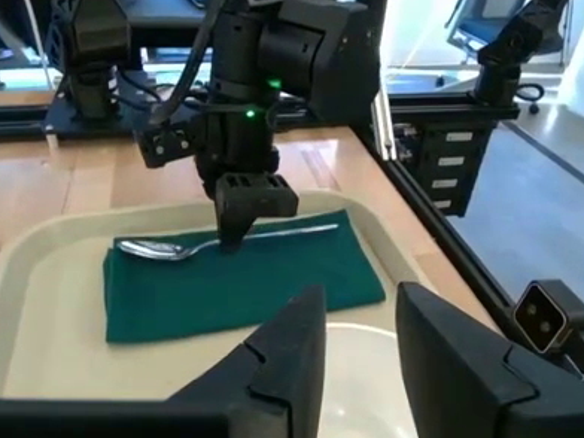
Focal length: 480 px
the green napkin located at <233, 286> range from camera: 41.9 cm
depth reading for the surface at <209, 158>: 37.9 cm
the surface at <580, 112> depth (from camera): 283.1 cm
